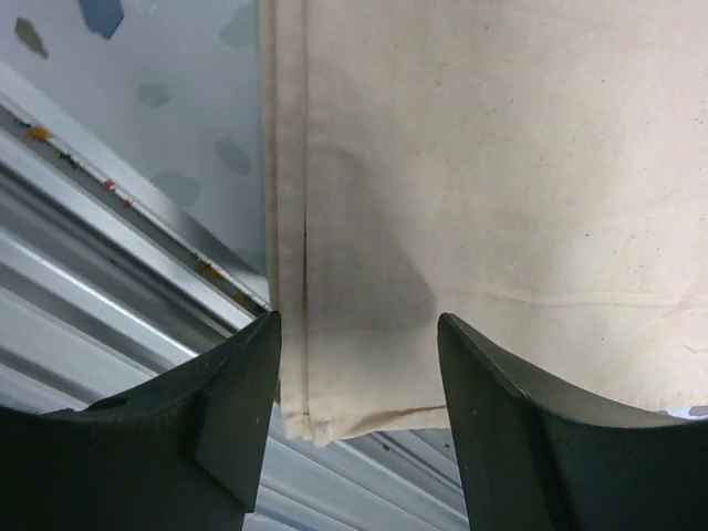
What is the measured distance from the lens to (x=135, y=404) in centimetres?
7.3

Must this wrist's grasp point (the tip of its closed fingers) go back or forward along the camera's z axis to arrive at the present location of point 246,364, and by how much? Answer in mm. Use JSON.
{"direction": "back", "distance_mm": 46}

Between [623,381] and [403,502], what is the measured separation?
0.431 ft

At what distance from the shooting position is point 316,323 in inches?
5.94

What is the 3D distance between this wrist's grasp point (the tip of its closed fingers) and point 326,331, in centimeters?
1.3

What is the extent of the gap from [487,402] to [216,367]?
59 mm

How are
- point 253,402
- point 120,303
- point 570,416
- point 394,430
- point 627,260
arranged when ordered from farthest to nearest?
point 394,430 → point 627,260 → point 120,303 → point 253,402 → point 570,416

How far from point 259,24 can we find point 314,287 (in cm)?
7.6

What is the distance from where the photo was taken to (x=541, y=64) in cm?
11.5

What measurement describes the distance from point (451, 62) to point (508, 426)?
88 mm

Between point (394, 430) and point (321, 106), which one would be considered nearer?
point (321, 106)

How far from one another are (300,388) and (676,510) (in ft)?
0.446

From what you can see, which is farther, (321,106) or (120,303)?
(120,303)

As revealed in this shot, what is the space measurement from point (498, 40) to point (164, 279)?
0.391 ft

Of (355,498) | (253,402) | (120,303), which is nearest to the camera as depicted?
(253,402)

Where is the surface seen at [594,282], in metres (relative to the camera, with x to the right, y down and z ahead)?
(0.087, 0.004, 0.163)

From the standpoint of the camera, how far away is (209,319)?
0.150 meters

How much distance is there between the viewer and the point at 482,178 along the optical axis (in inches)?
5.22

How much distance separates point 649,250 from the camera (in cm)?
15.9

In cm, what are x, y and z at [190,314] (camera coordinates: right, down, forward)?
(-5.9, 1.4, 14.8)

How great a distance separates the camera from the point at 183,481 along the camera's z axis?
0.228 ft

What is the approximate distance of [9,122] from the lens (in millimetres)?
107

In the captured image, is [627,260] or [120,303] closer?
[120,303]

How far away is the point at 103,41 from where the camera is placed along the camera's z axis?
0.100 meters

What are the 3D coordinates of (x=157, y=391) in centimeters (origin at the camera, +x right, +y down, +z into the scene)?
(-3.9, 2.2, 8.1)

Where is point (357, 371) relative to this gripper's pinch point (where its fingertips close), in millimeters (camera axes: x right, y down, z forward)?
(-1, 20, 18)

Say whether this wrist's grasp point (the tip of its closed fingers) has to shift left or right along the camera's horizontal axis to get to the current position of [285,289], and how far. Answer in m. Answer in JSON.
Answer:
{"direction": "left", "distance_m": 0.024}
